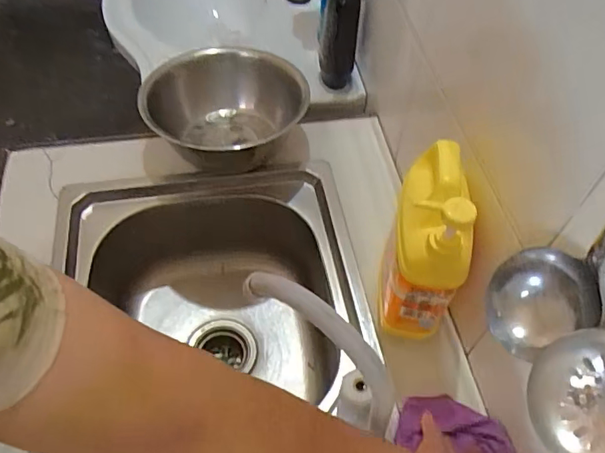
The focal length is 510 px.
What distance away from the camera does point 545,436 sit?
0.362m

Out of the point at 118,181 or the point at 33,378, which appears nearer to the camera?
the point at 33,378

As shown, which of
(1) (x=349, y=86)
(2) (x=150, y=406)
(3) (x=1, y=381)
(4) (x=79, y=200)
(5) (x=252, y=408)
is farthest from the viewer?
(1) (x=349, y=86)

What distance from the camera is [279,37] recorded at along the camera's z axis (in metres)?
1.209

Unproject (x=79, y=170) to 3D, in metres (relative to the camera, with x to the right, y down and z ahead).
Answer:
(-0.351, -0.089, 0.810)

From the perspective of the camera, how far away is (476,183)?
0.576 m

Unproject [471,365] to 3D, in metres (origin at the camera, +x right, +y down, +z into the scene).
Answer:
(0.208, 0.171, 0.633)

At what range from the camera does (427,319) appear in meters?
0.567

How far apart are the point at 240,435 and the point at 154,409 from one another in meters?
0.058

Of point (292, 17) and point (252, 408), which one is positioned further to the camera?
point (292, 17)

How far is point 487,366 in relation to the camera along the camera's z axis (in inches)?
24.47

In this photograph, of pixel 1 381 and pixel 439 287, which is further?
pixel 439 287

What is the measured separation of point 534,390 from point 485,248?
264mm

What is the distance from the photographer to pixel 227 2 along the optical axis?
1264 millimetres

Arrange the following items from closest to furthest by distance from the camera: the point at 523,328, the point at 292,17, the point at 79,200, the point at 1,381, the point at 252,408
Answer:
the point at 1,381
the point at 252,408
the point at 523,328
the point at 79,200
the point at 292,17

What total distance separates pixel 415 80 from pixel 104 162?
0.592 meters

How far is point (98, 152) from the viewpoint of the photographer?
2.664ft

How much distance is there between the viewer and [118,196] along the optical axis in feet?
2.488

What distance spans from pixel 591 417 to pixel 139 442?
30.7 cm

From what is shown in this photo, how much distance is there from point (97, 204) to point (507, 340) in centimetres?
58.7

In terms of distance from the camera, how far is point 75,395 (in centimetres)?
26.9

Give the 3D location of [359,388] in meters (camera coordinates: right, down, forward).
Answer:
(0.058, 0.167, 0.530)

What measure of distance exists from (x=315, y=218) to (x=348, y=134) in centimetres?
16.6
